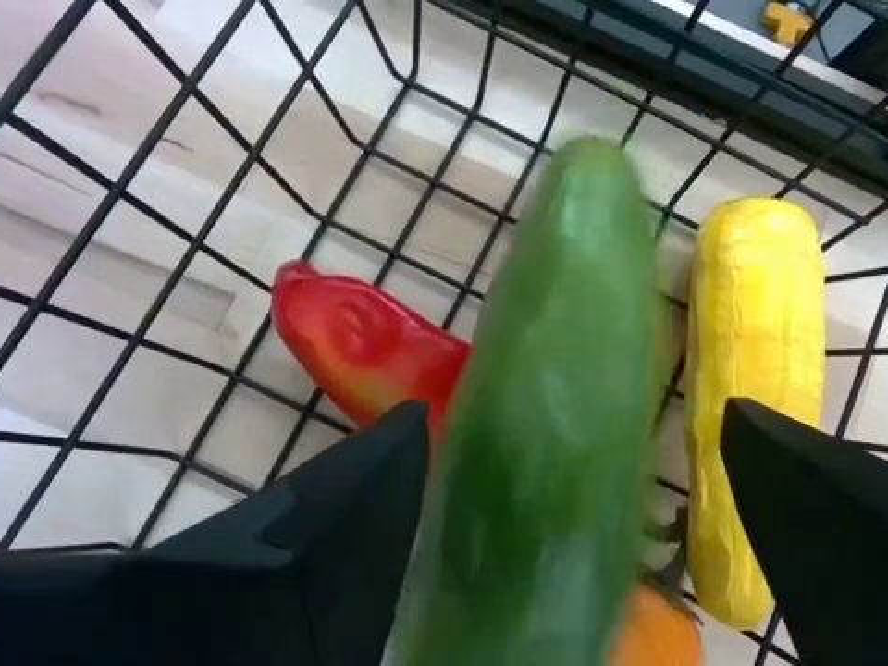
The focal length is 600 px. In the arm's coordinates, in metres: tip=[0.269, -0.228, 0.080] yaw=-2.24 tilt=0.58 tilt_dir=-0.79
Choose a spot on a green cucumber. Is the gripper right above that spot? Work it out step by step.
Green cucumber: at (546, 426)
Going straight down, the gripper lands at: (582, 432)
Error right in the picture ≈ -0.007 m
Error up in the picture ≈ 0.001 m
Picture right, in the arm's axes = (cos(yaw), sin(yaw)) = (cos(-2.24), sin(-2.24)) = (-0.620, -0.784)
Picture up, in the arm's axes = (-sin(yaw), cos(yaw)) = (0.784, -0.620)
Move = error right · picture right + error up · picture up = -0.007 · (-0.620, -0.784) + 0.001 · (0.784, -0.620) = (0.005, 0.005) m
Goal = tip + move = (0.269, -0.228) + (0.005, 0.005) = (0.274, -0.223) m
Length of the move = √(0.005² + 0.005²) = 0.007 m
Lined up (within 0.02 m)? 0.007 < 0.02, so yes
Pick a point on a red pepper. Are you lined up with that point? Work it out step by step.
Red pepper: at (361, 343)
Going straight down, the gripper lands at: (582, 432)
Error right in the picture ≈ -0.053 m
Error up in the picture ≈ 0.025 m
Picture right, in the arm's axes = (cos(yaw), sin(yaw)) = (cos(-2.24), sin(-2.24)) = (-0.620, -0.784)
Picture up, in the arm's axes = (-sin(yaw), cos(yaw)) = (0.784, -0.620)
Move = error right · picture right + error up · picture up = -0.053 · (-0.620, -0.784) + 0.025 · (0.784, -0.620) = (0.052, 0.026) m
Goal = tip + move = (0.269, -0.228) + (0.052, 0.026) = (0.321, -0.202) m
Length of the move = √(0.052² + 0.026²) = 0.058 m
Lined up (within 0.02 m)? 0.058 ≥ 0.02, so no
